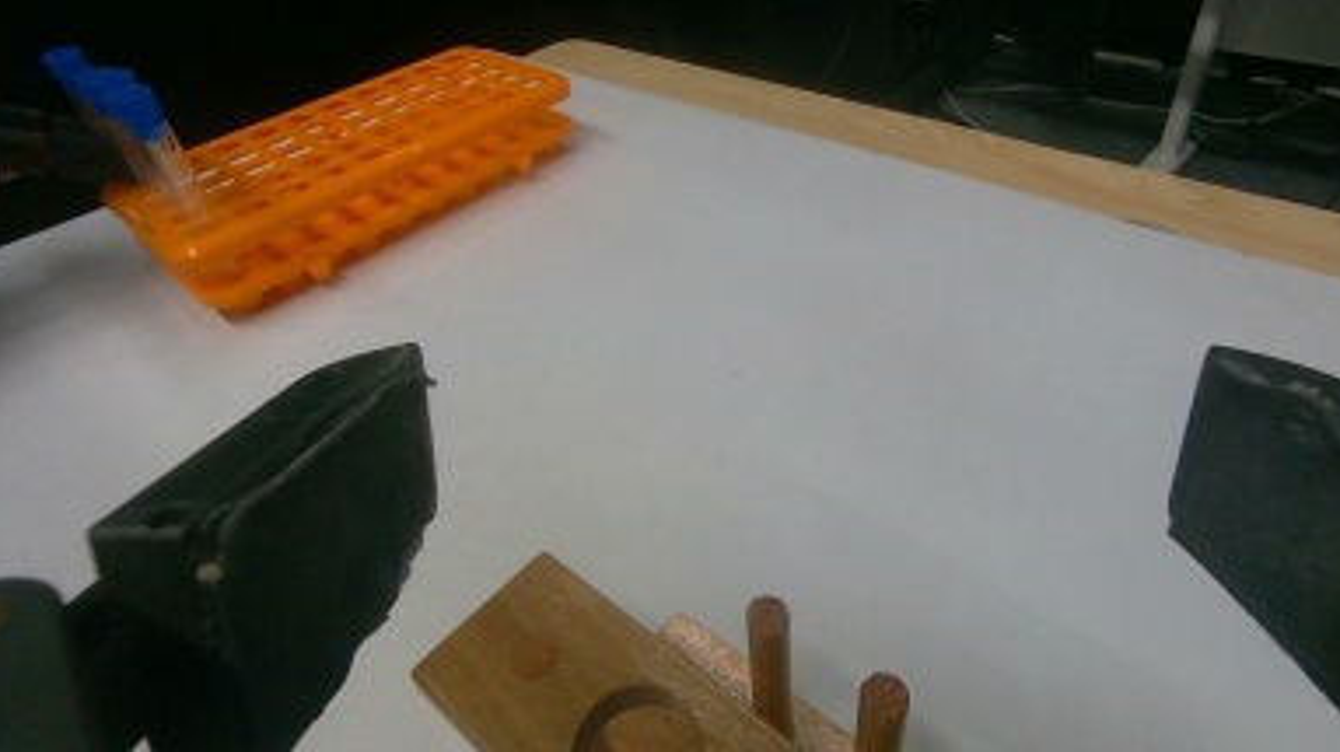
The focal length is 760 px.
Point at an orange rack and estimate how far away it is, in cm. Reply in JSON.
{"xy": [341, 173], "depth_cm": 40.7}
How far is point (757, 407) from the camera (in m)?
0.31
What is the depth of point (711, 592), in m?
0.25
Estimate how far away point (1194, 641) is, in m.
0.22
